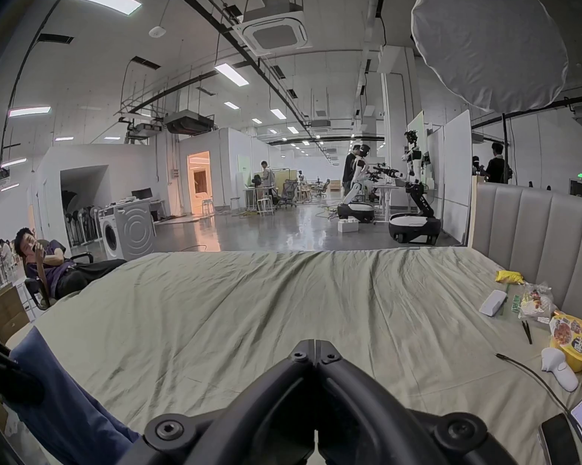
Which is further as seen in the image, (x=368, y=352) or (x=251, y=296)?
(x=251, y=296)

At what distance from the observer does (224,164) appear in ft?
22.348

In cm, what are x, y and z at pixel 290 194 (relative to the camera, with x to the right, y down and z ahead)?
(-2.3, -119.1, 651.7)

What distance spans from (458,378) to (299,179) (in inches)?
273.81

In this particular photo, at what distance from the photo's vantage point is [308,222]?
447.1 centimetres

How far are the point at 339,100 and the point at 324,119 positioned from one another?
90.1cm

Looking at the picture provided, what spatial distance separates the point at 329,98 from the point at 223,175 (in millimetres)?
4697

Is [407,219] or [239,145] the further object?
[239,145]

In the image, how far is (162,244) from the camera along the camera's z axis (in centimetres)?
396.7

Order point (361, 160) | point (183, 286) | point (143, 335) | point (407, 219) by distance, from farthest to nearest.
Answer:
point (361, 160) > point (407, 219) > point (183, 286) > point (143, 335)

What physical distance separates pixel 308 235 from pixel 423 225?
5.994 feet

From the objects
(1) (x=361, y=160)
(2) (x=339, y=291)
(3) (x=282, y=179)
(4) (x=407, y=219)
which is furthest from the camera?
(3) (x=282, y=179)

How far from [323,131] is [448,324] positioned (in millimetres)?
7841

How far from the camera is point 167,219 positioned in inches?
264.04

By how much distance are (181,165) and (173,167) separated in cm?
36.8

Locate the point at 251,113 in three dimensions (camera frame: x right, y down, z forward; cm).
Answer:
(-156.3, -441.3, 708.3)

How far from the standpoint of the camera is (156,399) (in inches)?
10.03

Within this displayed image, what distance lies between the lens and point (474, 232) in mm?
808

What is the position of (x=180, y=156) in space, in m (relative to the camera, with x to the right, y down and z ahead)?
(-4.133, -2.870, 7.017)

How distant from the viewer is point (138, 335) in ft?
1.427

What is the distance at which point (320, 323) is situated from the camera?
0.472 m

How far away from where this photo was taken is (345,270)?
764mm
